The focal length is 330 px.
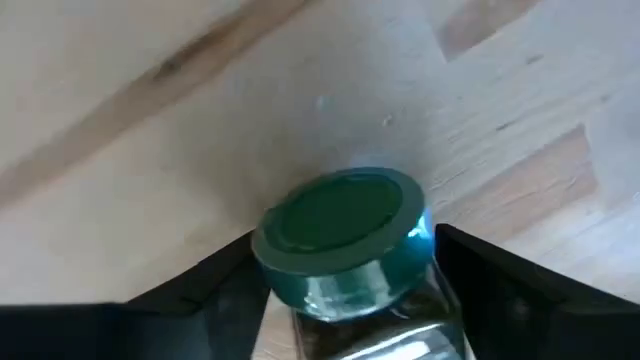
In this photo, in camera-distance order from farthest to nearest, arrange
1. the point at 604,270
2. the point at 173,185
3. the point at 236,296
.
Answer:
the point at 604,270, the point at 173,185, the point at 236,296

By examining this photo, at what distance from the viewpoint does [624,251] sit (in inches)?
5.21

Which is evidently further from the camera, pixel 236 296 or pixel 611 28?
pixel 611 28

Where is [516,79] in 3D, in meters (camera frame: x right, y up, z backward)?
(0.058, 0.031, -0.098)

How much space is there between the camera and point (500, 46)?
0.308 feet

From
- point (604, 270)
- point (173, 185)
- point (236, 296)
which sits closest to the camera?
point (236, 296)

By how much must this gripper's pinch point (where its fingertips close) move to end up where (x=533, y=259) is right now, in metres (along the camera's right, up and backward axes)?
(0.071, -0.012, -0.017)

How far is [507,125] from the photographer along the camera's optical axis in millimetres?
104

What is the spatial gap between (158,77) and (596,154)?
0.467ft

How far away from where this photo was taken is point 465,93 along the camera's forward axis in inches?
3.84

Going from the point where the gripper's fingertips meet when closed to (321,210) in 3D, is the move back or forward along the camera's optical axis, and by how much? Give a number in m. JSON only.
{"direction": "back", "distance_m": 0.020}

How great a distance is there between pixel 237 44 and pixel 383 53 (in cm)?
3.9

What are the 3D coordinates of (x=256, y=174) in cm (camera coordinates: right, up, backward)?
(-2.1, 0.2, -9.7)

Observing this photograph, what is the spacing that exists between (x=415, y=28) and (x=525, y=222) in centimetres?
8.1

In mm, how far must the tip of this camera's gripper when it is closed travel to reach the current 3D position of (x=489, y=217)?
49

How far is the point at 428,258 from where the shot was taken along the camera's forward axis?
0.264 ft

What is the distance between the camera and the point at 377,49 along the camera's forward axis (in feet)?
0.293

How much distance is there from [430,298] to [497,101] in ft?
0.207

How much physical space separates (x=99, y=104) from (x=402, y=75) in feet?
0.269

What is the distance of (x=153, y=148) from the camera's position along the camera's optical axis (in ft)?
0.296

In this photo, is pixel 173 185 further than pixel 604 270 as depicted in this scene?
No

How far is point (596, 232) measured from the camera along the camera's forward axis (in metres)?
0.126

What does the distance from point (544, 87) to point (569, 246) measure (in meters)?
0.067

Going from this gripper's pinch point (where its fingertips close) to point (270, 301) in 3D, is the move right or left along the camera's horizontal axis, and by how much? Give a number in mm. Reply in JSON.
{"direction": "left", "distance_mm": 30}

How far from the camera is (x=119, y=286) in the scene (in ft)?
0.342

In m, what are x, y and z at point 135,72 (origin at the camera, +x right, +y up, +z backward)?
(-0.049, 0.028, -0.082)
